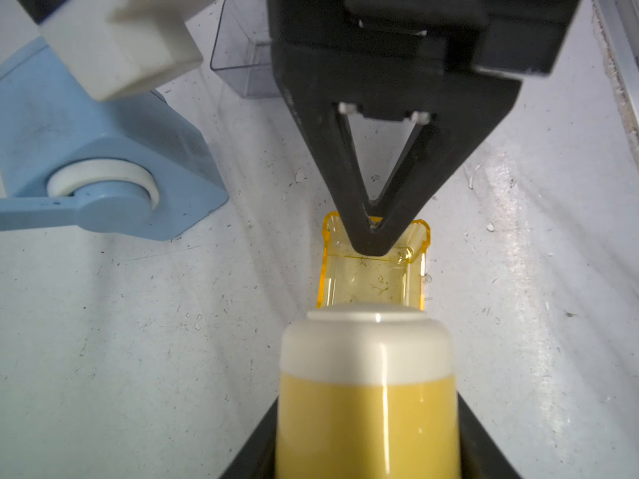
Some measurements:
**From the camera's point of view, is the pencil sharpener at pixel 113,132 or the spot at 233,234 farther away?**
the spot at 233,234

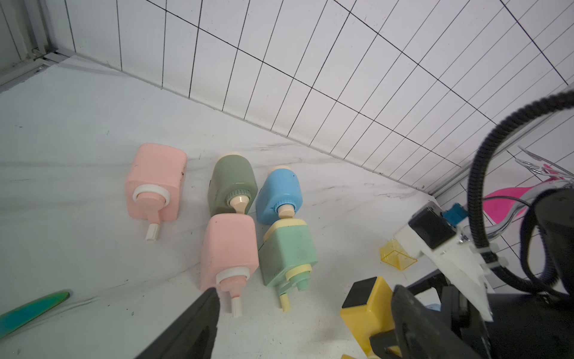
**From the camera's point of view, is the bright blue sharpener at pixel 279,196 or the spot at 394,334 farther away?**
the bright blue sharpener at pixel 279,196

